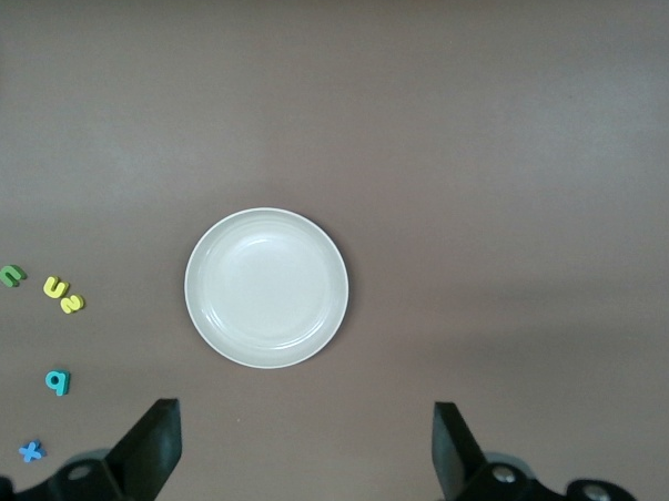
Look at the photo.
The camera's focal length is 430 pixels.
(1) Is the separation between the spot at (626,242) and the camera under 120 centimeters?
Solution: Yep
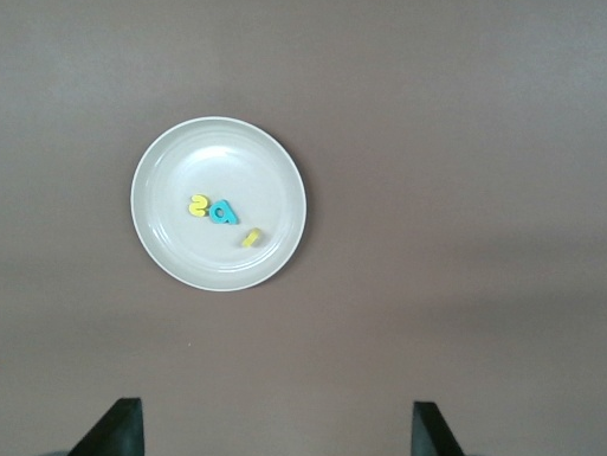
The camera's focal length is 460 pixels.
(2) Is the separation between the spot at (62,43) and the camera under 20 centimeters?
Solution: Nope
